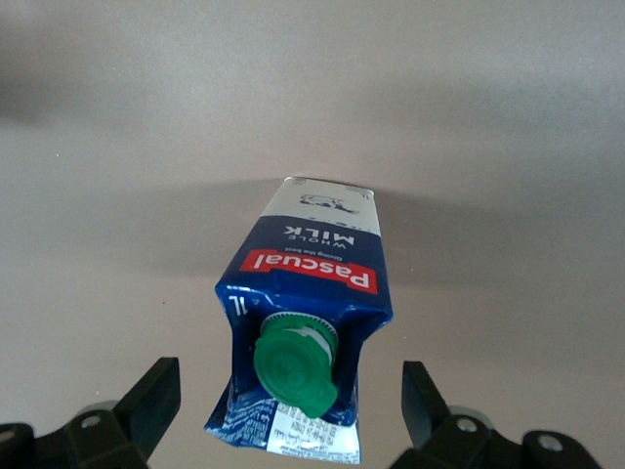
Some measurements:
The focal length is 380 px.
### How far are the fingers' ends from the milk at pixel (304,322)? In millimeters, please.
I'd put it at 37 millimeters.

